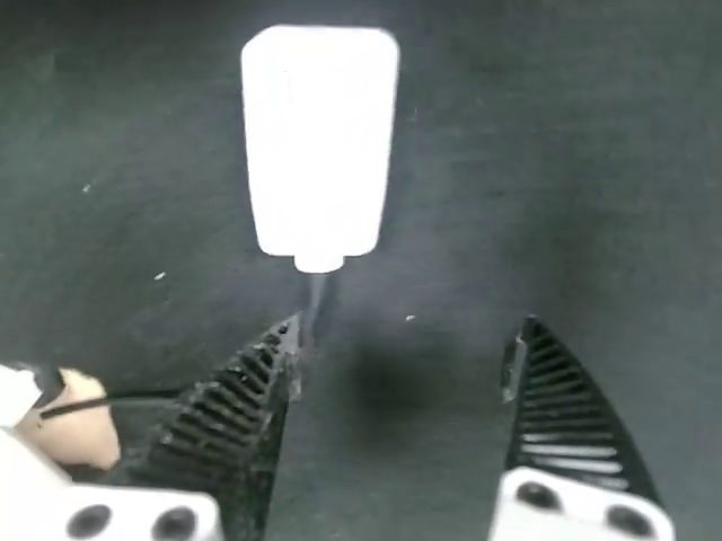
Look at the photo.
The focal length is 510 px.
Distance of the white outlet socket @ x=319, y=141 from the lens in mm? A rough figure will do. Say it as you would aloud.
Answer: one hundred fourteen millimetres
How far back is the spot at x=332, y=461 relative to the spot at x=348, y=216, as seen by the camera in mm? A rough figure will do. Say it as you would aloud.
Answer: fifty-eight millimetres
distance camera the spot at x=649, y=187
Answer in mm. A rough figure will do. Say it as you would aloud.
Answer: one hundred thirty-four millimetres
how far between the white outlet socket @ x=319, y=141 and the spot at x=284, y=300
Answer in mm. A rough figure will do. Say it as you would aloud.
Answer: fifty-six millimetres
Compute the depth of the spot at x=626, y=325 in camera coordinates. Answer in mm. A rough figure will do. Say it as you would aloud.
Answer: one hundred fifty-four millimetres
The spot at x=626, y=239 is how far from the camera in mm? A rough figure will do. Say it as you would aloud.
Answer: one hundred forty-one millimetres
